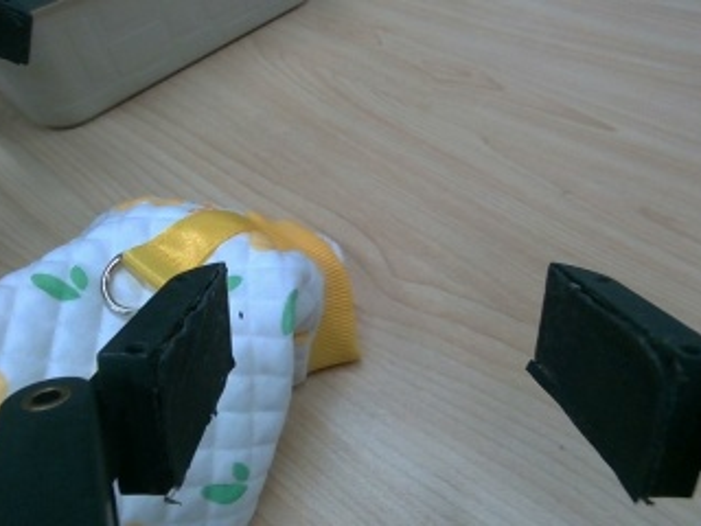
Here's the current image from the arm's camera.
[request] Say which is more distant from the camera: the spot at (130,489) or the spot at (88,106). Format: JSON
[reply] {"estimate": "spot at (88,106)"}
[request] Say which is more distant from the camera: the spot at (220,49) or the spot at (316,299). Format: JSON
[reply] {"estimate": "spot at (220,49)"}
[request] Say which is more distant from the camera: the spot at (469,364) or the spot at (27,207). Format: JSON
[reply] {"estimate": "spot at (27,207)"}
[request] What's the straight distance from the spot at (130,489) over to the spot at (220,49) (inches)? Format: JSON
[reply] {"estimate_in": 13.7}
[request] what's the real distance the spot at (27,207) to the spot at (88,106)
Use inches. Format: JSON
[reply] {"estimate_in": 3.1}
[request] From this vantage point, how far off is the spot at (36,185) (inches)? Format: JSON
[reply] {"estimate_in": 10.8}
